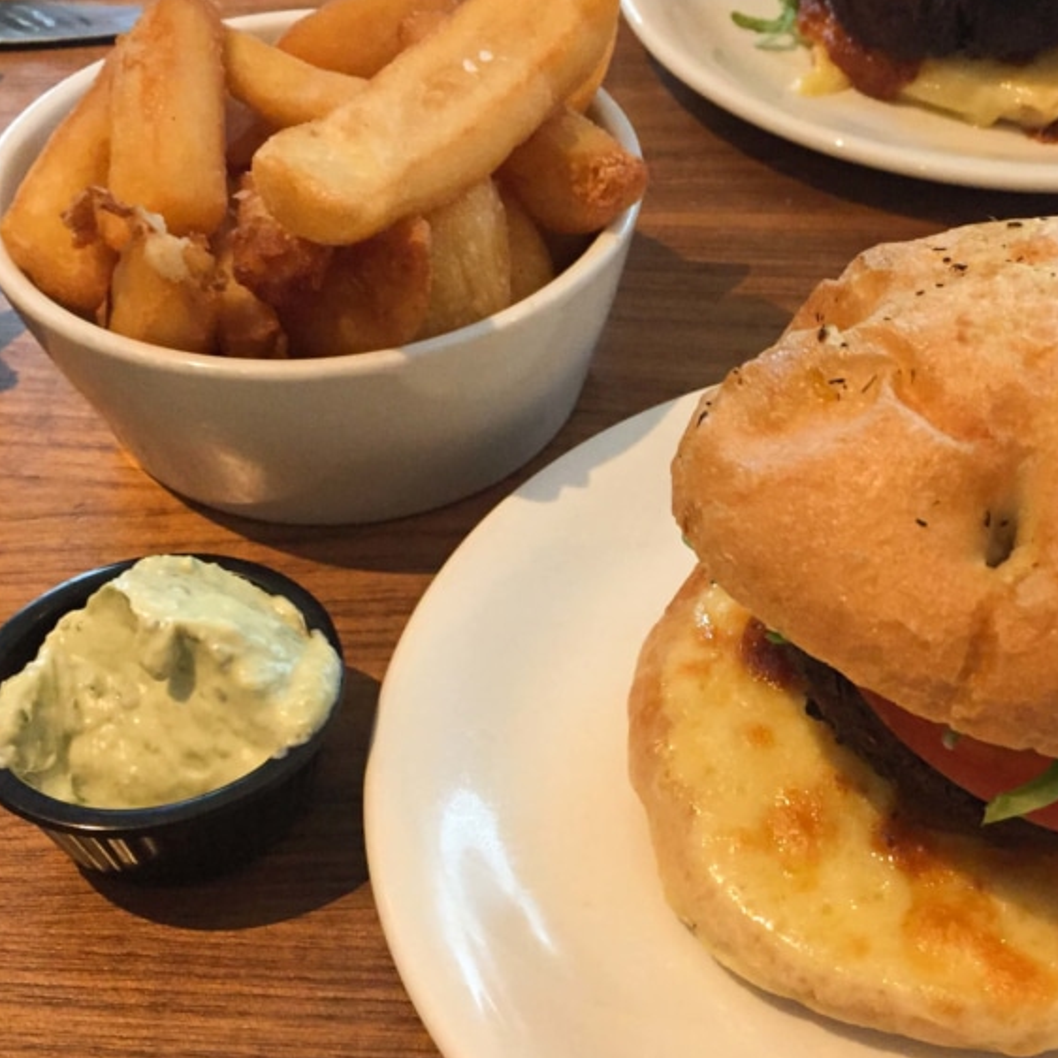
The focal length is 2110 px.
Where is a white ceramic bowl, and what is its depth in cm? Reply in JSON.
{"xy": [322, 401], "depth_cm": 35.7}
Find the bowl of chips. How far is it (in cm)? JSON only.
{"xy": [330, 236], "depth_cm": 33.2}
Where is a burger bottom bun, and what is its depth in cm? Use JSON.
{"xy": [908, 885], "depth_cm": 31.9}
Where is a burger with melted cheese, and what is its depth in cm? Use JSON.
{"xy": [1038, 631], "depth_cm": 28.7}
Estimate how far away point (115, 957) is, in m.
0.325
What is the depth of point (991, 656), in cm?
28.9
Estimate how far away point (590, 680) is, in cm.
36.1
